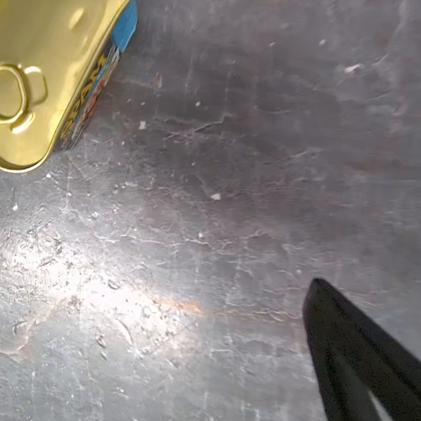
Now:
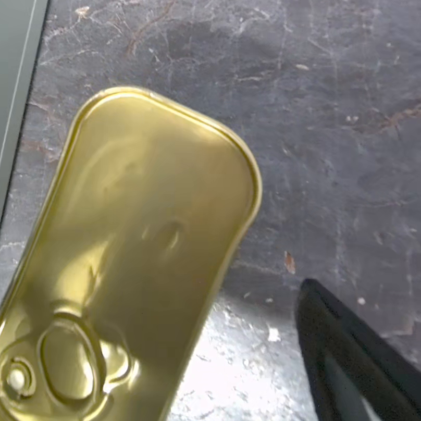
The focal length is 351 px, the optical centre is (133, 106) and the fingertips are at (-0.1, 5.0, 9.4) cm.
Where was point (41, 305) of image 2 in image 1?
out of view
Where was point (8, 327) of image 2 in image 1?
out of view
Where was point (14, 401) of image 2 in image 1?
out of view
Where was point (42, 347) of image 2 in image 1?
out of view
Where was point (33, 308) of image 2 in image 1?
out of view
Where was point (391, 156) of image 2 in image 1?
[228, 16]
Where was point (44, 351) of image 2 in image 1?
out of view
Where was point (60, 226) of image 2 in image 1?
[6, 9]
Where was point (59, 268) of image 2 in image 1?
[3, 36]
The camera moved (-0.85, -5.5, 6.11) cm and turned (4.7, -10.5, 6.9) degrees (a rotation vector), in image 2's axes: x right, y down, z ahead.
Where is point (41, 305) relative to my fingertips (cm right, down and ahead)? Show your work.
Match in image 1: out of view, so can't triangulate
Depth ≈ 10.2 cm
Right of the camera ≈ -2.7 cm
Down from the camera ≈ 5.4 cm
From the fingertips = (right, down, depth) − fingertips = (-2.7, 5.4, 10.2) − (-0.1, 5.0, 9.4) = (-2.6, 0.4, 0.8) cm
Is that point where the fingertips would close? maybe
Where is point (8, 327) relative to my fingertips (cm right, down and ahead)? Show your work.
Match in image 1: out of view, so can't triangulate
Depth ≈ 10.5 cm
Right of the camera ≈ -3.8 cm
Down from the camera ≈ 6.2 cm
From the fingertips = (right, down, depth) − fingertips = (-3.8, 6.2, 10.5) − (-0.1, 5.0, 9.4) = (-3.7, 1.2, 1.1) cm
Is that point where the fingertips would close? maybe
